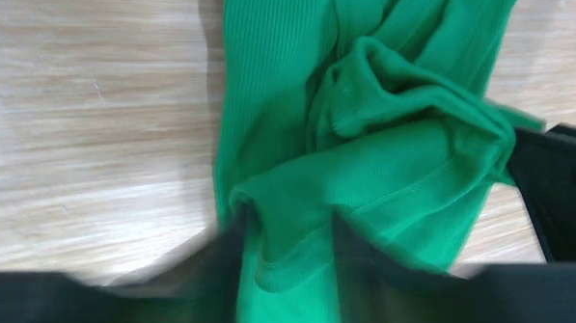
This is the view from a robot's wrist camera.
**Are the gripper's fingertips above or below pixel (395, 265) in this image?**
above

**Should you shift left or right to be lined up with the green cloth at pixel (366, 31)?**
right

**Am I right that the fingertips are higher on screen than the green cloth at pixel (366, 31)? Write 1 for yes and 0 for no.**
0

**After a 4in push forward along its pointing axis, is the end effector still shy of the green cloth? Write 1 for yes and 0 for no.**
0

